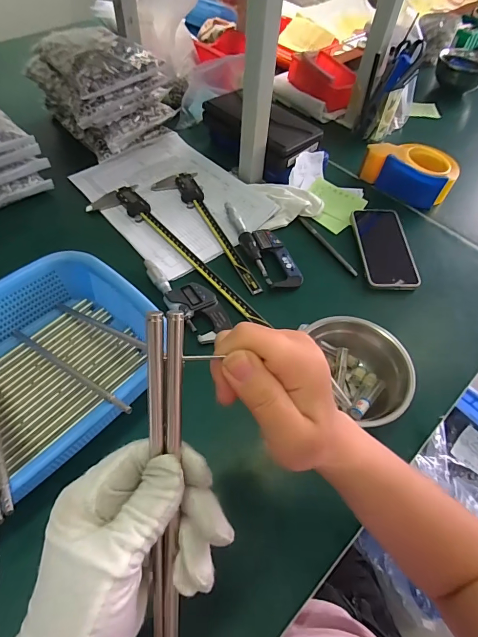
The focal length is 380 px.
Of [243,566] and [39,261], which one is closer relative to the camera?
[243,566]

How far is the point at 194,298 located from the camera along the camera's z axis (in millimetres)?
479

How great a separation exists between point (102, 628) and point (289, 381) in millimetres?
132

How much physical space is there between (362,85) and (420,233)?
298mm

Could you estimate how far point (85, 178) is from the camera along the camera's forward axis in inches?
24.44

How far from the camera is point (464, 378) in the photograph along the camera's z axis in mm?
442

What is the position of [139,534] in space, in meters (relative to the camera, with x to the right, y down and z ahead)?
(-0.046, 0.099, 0.173)

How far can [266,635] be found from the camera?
1.047ft

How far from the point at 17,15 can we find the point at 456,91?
1.412m

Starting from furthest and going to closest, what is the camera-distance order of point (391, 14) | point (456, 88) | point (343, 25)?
point (343, 25) → point (456, 88) → point (391, 14)

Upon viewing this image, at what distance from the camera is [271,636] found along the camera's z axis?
0.319 m

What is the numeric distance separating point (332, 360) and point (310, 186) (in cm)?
32.3

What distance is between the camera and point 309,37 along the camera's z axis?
0.876 meters

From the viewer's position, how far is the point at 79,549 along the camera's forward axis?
16.6 cm

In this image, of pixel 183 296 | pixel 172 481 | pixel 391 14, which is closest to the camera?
pixel 172 481

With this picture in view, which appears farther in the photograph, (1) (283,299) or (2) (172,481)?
(1) (283,299)

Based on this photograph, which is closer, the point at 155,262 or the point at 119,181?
the point at 155,262

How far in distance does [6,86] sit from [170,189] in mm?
603

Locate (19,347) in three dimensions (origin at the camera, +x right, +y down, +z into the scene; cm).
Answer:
(-25.9, 3.4, 44.4)

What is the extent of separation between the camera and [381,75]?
65.9 cm

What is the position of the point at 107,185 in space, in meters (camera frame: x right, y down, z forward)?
(-0.214, -0.217, 0.614)

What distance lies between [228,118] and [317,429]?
630mm

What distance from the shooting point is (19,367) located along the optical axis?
0.431 m
